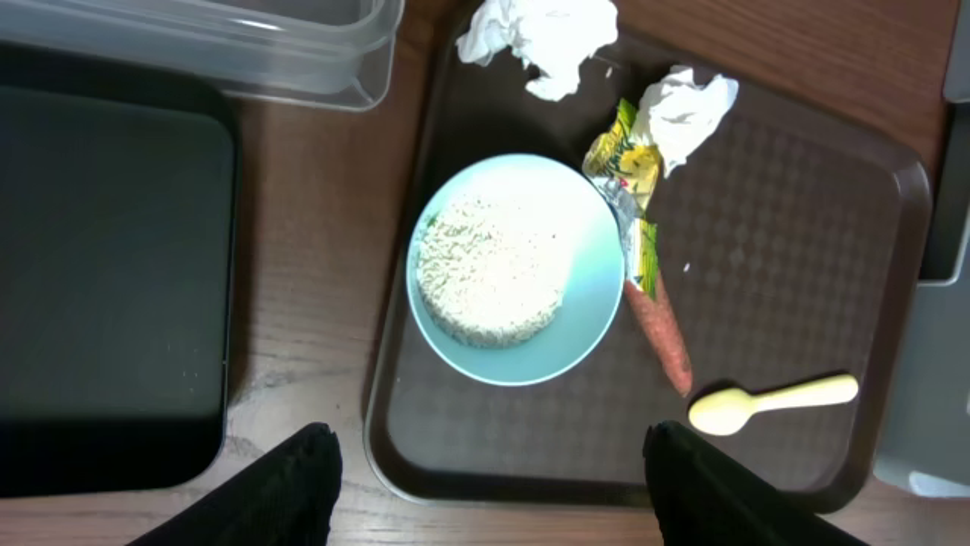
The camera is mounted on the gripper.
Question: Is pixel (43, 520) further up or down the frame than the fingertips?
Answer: Pixel (43, 520) is further down in the frame.

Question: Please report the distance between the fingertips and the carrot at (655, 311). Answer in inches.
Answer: About 9.4 in from the carrot at (655, 311).

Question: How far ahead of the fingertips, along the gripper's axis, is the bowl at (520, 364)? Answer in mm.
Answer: Roughly 153 mm ahead of the tips.

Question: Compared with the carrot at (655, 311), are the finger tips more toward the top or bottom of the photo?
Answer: The finger tips are closer to the bottom edge than the carrot at (655, 311).

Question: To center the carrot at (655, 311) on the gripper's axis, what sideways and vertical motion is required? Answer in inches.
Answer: The in-plane displacement from the gripper axis to the carrot at (655, 311) amounts to 4.2 in right and 3.3 in down.

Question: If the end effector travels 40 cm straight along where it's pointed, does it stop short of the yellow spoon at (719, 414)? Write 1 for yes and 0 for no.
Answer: 0

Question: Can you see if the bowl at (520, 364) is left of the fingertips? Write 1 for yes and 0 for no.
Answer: 0

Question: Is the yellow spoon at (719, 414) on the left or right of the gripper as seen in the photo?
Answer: Confirmed: right.

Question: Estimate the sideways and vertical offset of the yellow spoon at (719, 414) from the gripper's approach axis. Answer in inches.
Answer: It's 6.5 in right and 6.7 in down in the gripper's frame.

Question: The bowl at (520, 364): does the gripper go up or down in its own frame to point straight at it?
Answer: In gripper coordinates, the vertical direction toward the bowl at (520, 364) is down.

